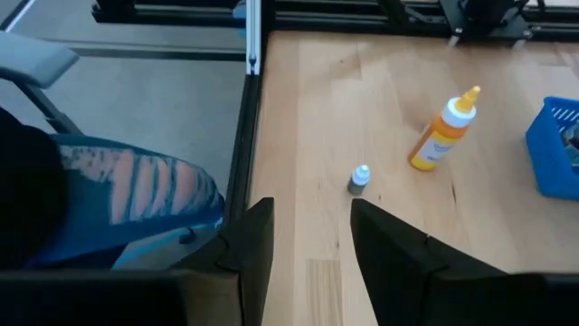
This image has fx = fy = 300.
<question>distance the yellow squeeze bottle at <445, 131> and the tiny white-capped bottle at <360, 175>
I need it in centimeters. No need to be exact.</question>
<answer>about 9 cm</answer>
<question>Is the yellow squeeze bottle at <445, 131> more than 1.6 cm in width? Yes or no?</question>
<answer>yes</answer>
<question>Please report the distance between the lens and the yellow squeeze bottle at <445, 131>. I need it in centimeters. No need to be exact.</question>
<answer>about 29 cm</answer>
